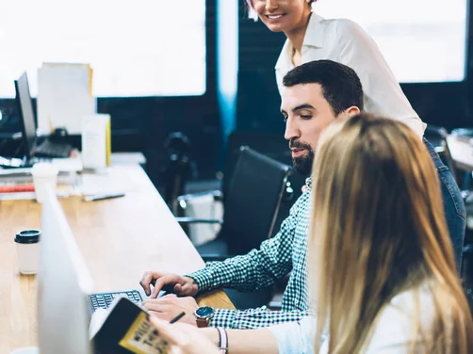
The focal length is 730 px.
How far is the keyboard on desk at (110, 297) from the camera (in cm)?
185.7
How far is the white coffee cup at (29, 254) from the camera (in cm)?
208.2
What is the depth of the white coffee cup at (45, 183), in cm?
297.1
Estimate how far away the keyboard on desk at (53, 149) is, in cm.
358.2
